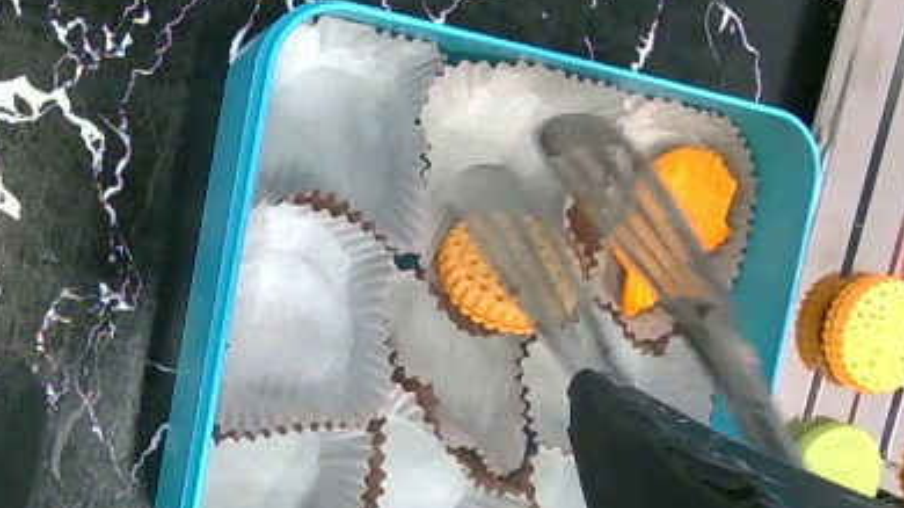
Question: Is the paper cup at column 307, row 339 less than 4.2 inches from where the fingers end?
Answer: nope

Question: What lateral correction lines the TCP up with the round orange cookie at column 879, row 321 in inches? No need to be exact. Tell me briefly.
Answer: Just about 9 inches to the right.

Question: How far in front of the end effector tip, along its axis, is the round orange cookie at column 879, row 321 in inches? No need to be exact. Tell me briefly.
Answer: 5 inches more.

